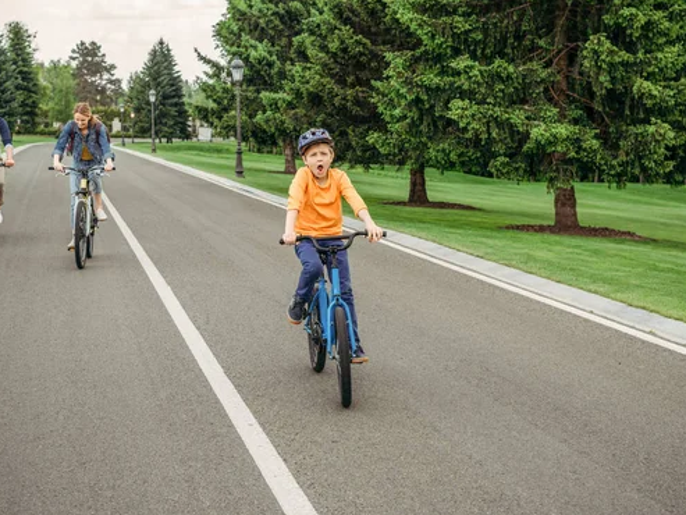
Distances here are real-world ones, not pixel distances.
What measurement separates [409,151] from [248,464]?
61.5ft

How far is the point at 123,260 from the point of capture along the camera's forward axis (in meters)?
12.2

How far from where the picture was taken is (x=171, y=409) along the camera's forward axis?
5.81 m

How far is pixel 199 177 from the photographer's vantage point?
3346cm

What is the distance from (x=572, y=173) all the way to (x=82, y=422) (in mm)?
14613

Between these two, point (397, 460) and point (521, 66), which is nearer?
point (397, 460)

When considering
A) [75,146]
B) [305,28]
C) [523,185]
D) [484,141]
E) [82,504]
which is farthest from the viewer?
[523,185]

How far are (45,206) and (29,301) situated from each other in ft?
37.7

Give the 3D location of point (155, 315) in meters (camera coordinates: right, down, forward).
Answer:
(-1.96, 0.60, 8.74)

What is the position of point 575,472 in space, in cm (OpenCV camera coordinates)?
(135, 125, 477)

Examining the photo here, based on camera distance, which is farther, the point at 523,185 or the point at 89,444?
the point at 523,185

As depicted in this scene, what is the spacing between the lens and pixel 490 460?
16.2 feet

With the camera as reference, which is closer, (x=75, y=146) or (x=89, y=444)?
(x=89, y=444)

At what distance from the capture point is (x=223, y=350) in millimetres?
7407

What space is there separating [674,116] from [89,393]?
1541cm

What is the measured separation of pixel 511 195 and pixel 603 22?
2746cm

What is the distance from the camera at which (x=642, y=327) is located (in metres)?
8.54

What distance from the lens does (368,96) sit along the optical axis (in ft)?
83.5

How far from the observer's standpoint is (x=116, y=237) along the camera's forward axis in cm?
1480

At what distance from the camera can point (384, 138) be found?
2329cm

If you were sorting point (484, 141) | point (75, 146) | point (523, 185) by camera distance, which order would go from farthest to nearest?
point (523, 185), point (484, 141), point (75, 146)

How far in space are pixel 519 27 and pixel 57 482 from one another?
1700 cm

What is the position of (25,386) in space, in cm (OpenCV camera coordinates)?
(-240, 97, 634)
